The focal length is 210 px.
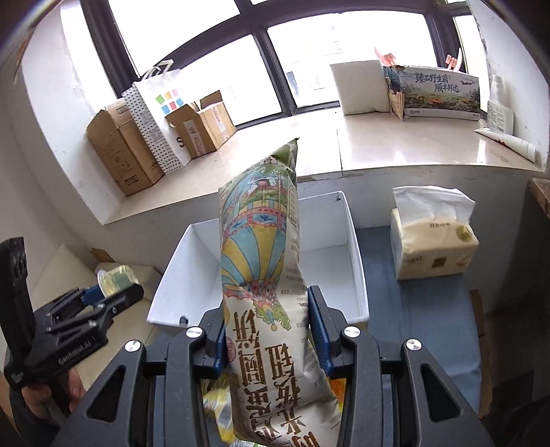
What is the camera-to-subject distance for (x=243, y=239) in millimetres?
92

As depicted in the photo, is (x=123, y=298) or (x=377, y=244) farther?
(x=377, y=244)

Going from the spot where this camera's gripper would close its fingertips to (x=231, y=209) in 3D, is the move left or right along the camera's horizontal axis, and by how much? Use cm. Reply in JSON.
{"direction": "left", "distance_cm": 2.1}

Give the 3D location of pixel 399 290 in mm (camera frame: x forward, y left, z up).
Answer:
(280, -200, -82)

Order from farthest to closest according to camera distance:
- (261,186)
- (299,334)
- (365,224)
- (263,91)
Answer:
1. (263,91)
2. (365,224)
3. (261,186)
4. (299,334)

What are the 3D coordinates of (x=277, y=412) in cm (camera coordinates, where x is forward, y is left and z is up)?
(6.4, -0.3, -7.1)

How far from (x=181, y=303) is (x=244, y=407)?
30.7 centimetres

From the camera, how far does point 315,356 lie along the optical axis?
81 mm

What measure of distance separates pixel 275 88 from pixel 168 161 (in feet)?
1.682

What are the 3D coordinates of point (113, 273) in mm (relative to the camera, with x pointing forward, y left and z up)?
(162, 154, -34)

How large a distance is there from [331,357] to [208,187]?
0.466 metres

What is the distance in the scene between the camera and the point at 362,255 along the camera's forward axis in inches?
14.00

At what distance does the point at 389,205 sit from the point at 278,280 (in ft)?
1.140

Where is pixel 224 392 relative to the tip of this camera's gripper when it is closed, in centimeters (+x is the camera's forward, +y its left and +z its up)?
(7.1, 5.7, -15.0)

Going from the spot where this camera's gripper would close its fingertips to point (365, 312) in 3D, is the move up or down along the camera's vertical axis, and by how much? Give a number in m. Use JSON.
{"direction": "down", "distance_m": 0.031}

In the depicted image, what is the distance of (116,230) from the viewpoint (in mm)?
677

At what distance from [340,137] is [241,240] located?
464 millimetres

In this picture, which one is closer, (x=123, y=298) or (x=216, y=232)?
(x=123, y=298)

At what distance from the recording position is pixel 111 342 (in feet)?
2.348

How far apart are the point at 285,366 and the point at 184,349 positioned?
3.9 centimetres

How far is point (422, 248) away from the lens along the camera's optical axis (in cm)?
23.5

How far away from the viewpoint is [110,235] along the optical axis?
72.9 cm

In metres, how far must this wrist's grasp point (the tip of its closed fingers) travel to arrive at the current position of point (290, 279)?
0.039

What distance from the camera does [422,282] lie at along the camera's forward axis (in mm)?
271

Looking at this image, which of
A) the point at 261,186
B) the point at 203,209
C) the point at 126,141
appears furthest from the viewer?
the point at 126,141

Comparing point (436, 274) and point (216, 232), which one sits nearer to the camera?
point (436, 274)

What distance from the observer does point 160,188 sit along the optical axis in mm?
644
